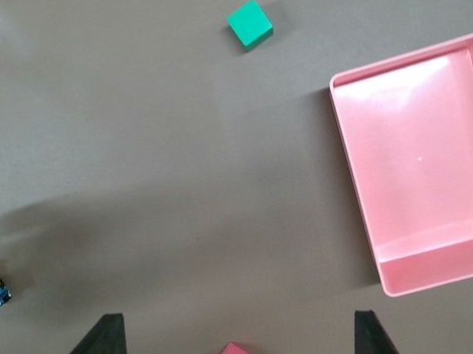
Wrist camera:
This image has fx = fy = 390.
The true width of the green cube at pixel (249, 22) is 48 millimeters.
